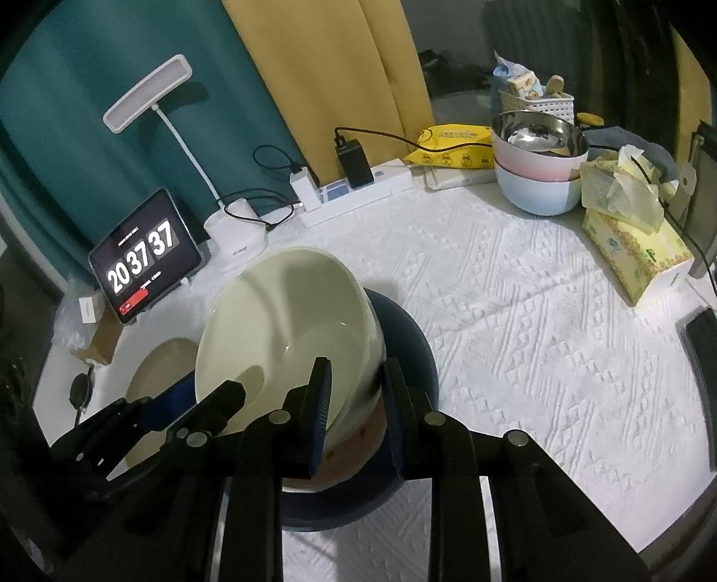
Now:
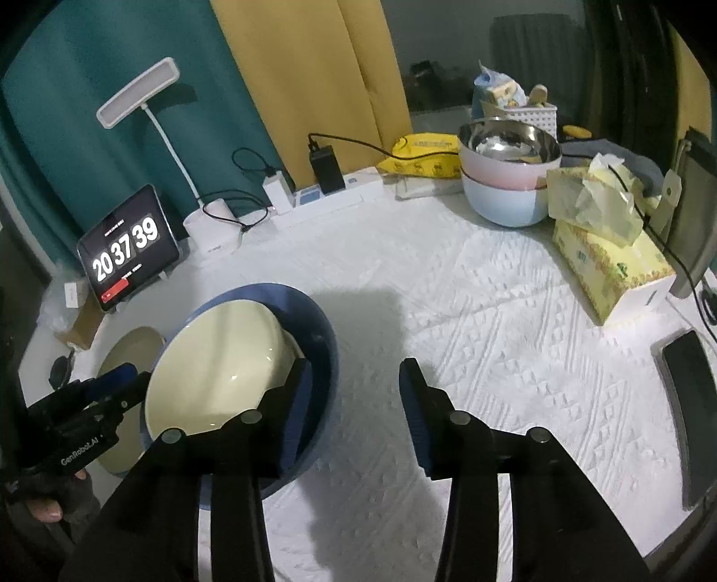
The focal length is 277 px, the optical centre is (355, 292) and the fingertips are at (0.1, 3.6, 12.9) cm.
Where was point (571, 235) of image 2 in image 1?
[603, 223]
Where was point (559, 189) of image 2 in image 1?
[591, 181]
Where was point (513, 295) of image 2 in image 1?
[555, 281]
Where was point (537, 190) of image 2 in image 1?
[570, 181]
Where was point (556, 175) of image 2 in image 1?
[589, 168]
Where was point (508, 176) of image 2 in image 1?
[543, 168]
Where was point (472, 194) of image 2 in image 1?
[507, 185]
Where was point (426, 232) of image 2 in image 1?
[463, 223]
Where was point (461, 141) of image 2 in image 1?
[495, 133]
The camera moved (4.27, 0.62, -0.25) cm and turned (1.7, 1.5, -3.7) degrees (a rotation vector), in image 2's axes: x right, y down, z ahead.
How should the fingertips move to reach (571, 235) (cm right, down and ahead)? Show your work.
Same point in image 1: (603, 223)
Lens distortion: too large to triangulate
Estimated depth ≈ 19.6 cm
Right of the camera ≈ 20.3 cm
Down from the camera ≈ -5.3 cm
Offset = (right, down, depth) − fingertips = (20.3, -5.3, 19.6) − (0.1, 3.6, 12.9) = (20.2, -8.9, 6.7) cm
Would closing now pinch that exact spot? no
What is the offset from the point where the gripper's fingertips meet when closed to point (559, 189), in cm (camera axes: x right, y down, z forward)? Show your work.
Same point in image 1: (591, 181)
Lens distortion: too large to triangulate
Estimated depth ≈ 18.2 cm
Right of the camera ≈ 18.0 cm
Down from the camera ≈ -9.1 cm
Offset = (right, down, depth) − fingertips = (18.0, -9.1, 18.2) − (0.1, 3.6, 12.9) = (17.9, -12.7, 5.3) cm
Would closing now pinch that exact spot? no
